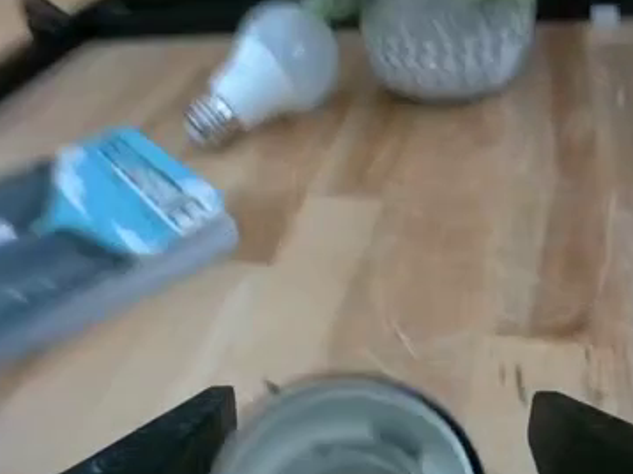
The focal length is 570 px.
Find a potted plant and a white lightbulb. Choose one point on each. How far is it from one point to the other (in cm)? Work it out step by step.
Potted plant: at (448, 36), depth ≈ 28.0 cm
White lightbulb: at (264, 66), depth ≈ 30.6 cm
Gap in the image plane ≈ 9.3 cm
Depth gap = 30.6 - 28.0 = 2.6 cm
Straight-line distance = sqrt(gap in the image plane^2 + depth gap^2) = sqrt(9.3^2 + 2.6^2) = 9.7 cm
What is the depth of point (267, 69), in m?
0.306
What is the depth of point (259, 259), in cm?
24.6
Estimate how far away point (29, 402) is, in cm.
20.4
